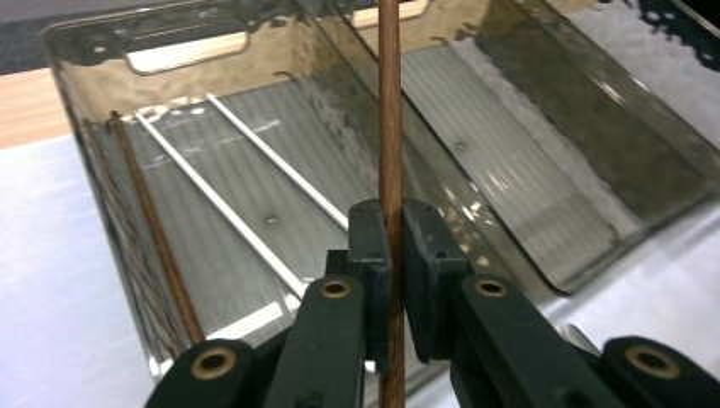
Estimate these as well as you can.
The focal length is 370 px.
**Question:** Tell me: the spot at pixel (700,165) or the spot at pixel (26,272), which is nearer the camera?
**Answer:** spot at pixel (26,272)

**Question:** Estimate how far from the lens the spot at pixel (367,169) is. Give it in mm. Leave out the unit.
**Answer:** 270

**Question:** Which one is less deep in the scene, the spot at pixel (92,106) or the spot at pixel (67,318)?
**Answer:** spot at pixel (67,318)

**Question:** Say which is more distant from the camera: the spot at pixel (525,72) or the spot at pixel (29,196).
**Answer:** spot at pixel (525,72)

